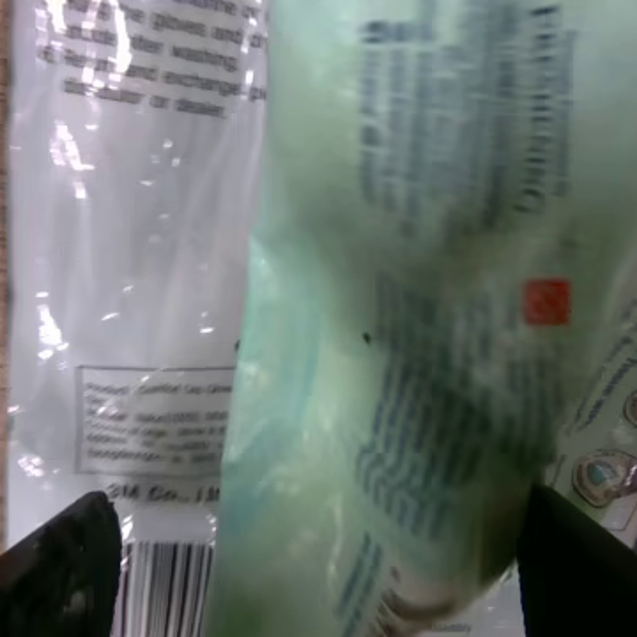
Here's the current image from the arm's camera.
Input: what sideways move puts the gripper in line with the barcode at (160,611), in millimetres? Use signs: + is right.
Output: -34
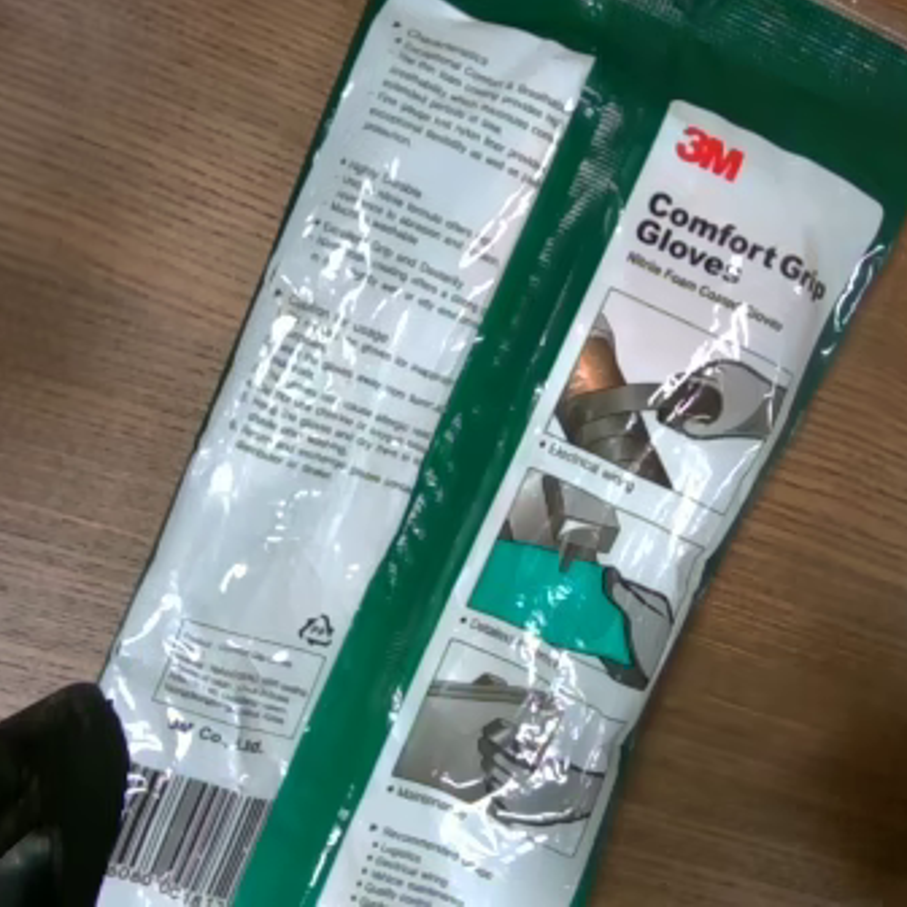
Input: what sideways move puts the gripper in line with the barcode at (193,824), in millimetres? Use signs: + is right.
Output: -96
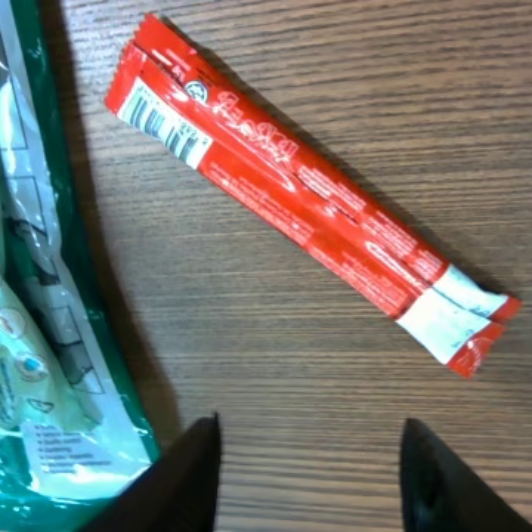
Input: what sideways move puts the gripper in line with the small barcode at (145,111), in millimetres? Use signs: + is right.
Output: -53
